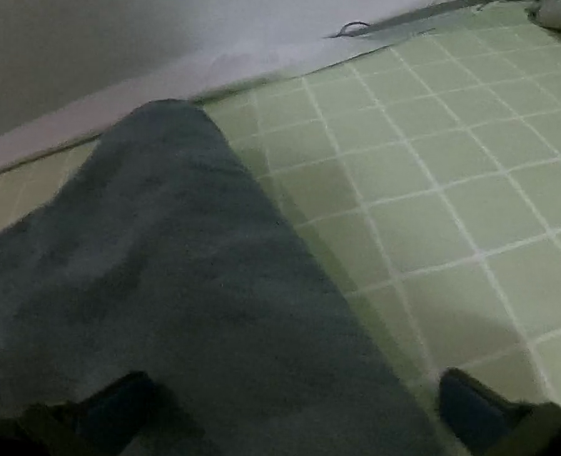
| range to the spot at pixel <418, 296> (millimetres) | 188 |
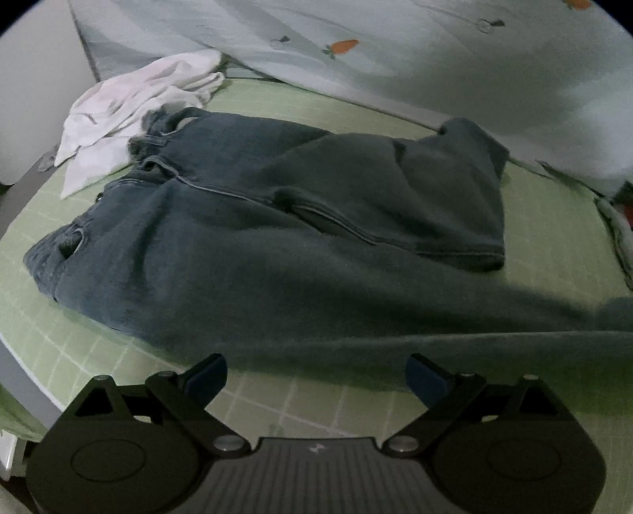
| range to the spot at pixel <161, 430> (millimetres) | 58 |
